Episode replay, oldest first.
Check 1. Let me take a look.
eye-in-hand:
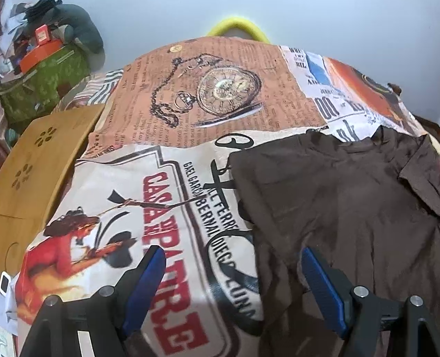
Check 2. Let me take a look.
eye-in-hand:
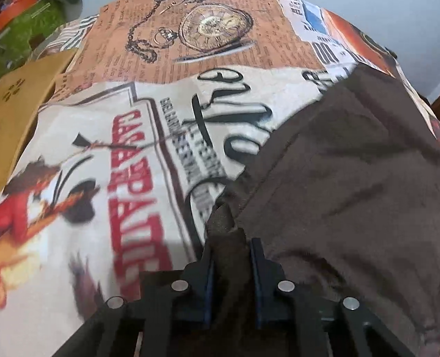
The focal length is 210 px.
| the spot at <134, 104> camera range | 0.253m |
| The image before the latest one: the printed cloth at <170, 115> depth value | 0.376m |
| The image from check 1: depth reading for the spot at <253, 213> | 0.181m |
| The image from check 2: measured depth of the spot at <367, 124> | 0.155m |
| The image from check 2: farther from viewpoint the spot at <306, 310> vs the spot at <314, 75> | the spot at <314, 75> |
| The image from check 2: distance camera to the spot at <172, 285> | 0.074m |
